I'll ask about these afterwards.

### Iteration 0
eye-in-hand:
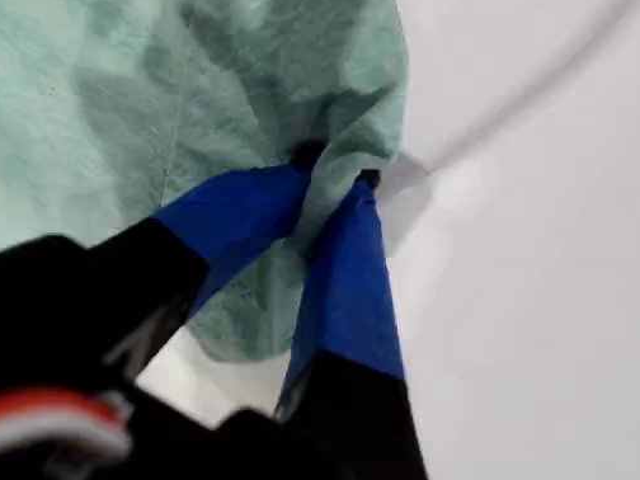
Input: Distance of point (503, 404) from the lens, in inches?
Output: About 9.9 inches from the camera.
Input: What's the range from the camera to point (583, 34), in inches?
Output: 6.3 inches.
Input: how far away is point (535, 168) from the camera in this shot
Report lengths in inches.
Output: About 7.3 inches.
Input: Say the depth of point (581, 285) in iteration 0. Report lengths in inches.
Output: Looks like 8.2 inches.

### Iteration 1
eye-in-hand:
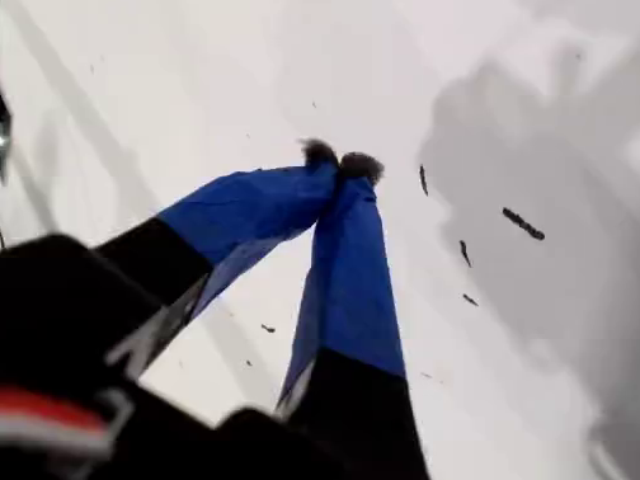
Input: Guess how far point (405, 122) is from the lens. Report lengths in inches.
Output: I'd say 8.6 inches.
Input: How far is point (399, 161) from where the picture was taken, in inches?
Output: 8.8 inches, roughly.
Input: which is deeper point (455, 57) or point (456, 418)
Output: It would be point (456, 418).
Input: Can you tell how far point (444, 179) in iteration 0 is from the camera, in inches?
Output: Roughly 7.7 inches.
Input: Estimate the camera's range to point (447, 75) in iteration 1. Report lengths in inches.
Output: That's 7.8 inches.
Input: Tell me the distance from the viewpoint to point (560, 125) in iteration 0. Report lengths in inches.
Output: 6.9 inches from the camera.
